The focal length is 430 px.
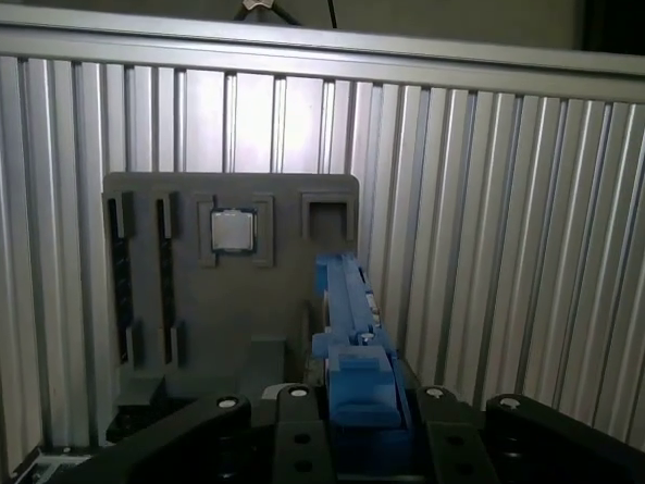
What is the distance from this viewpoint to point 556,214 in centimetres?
37.7

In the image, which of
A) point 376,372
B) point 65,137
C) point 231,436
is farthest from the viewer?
point 65,137

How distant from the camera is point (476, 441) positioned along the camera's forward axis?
0.089m

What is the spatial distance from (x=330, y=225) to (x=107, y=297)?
0.200 m

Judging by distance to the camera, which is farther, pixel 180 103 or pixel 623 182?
pixel 623 182

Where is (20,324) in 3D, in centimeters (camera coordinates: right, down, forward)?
(-26.0, 7.1, 36.5)

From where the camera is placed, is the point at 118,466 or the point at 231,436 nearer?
the point at 118,466

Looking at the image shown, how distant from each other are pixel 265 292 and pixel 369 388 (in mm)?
251

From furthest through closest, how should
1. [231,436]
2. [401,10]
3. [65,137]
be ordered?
[401,10] → [65,137] → [231,436]

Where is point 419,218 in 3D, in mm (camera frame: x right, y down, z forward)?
(83, -20, 368)

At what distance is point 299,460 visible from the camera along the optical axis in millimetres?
83

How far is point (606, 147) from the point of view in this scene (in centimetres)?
36.9

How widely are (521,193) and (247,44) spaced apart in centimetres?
25.9

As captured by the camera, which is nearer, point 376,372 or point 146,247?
point 376,372

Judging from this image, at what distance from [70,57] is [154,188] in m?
0.118

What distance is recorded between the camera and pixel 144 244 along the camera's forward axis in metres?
0.345

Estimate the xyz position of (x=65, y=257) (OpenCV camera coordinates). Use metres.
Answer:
(-0.215, 0.013, 0.357)

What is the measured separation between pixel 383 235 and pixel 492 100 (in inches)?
5.63

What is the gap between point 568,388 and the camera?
0.409 meters

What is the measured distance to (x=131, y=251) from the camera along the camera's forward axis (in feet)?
1.137

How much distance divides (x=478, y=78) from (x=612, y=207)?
17.1 cm

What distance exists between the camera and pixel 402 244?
37.1 centimetres

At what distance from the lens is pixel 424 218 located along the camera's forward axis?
36.8 cm
